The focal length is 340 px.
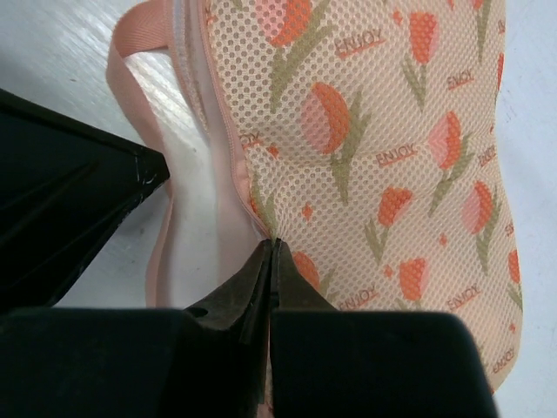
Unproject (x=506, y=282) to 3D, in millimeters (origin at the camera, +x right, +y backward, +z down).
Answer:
(127, -195, 43)

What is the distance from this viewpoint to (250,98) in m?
0.141

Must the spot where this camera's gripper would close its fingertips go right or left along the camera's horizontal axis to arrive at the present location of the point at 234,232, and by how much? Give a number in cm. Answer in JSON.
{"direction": "left", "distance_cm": 2.2}

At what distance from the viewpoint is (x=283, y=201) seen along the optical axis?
15.0cm

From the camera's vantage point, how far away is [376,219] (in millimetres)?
164

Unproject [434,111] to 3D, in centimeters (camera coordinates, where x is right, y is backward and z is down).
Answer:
(7.2, -16.5, -4.6)

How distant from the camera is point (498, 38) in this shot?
0.179 m

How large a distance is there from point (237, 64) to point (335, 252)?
3.65 inches

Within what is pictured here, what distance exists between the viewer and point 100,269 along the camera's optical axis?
17.3 centimetres

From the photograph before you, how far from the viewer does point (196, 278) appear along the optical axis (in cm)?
18.8

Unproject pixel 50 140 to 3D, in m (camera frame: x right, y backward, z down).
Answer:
(-0.068, -0.098, -0.019)

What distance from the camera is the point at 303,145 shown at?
0.149 m

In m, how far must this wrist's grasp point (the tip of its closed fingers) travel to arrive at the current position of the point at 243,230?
0.039

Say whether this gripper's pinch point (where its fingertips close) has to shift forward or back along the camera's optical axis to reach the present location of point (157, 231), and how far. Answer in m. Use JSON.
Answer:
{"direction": "forward", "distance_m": 0.030}

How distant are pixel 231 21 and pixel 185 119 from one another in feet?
0.195

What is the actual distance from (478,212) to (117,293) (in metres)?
0.196

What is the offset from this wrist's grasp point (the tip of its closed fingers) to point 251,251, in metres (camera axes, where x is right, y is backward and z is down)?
(-0.013, -0.036, 0.005)

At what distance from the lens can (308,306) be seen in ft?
0.260

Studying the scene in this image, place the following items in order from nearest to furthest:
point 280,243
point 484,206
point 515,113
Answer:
point 280,243 < point 484,206 < point 515,113

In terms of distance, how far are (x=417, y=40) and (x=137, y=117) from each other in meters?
0.138

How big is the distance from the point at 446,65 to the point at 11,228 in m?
0.183

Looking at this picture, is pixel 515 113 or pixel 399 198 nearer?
pixel 399 198

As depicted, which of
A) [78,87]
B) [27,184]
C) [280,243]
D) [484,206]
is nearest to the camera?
[27,184]

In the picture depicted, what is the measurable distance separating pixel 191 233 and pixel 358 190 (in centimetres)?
9.1

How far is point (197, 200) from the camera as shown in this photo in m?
0.184

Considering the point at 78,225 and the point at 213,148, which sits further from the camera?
the point at 213,148
